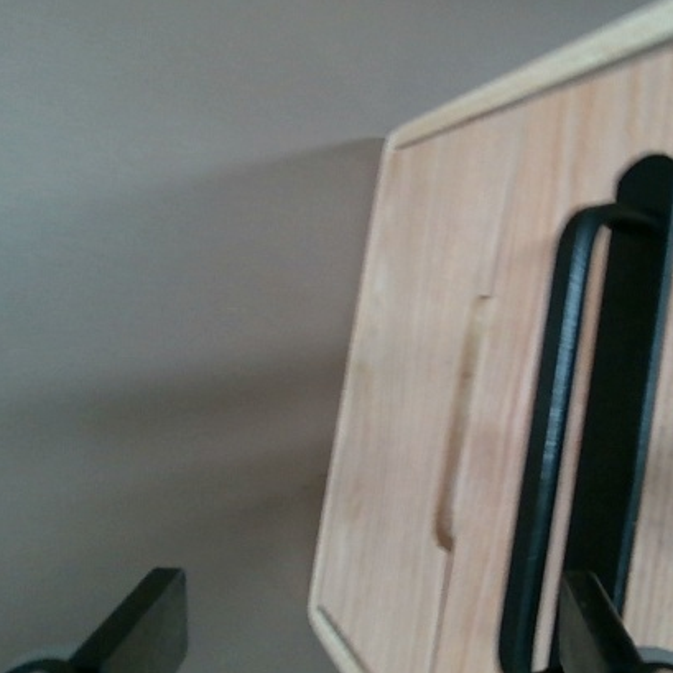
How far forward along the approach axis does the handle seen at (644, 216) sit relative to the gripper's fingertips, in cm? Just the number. 5.9
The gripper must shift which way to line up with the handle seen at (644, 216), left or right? right
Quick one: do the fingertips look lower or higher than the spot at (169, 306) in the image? lower
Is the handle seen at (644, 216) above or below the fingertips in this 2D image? above
